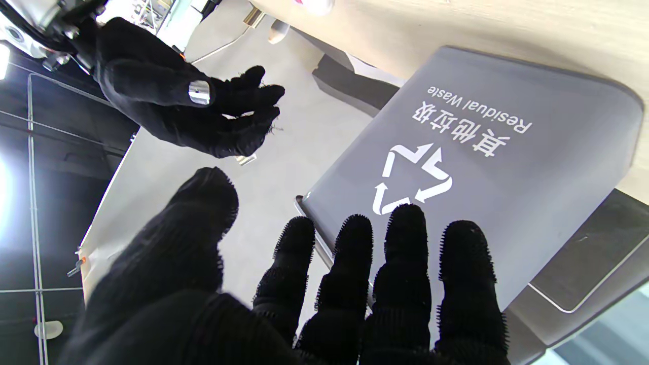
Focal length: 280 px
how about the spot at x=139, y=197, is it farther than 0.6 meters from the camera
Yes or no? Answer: Yes
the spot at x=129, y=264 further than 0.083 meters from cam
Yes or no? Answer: No
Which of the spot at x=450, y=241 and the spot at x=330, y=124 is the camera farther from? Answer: The spot at x=330, y=124
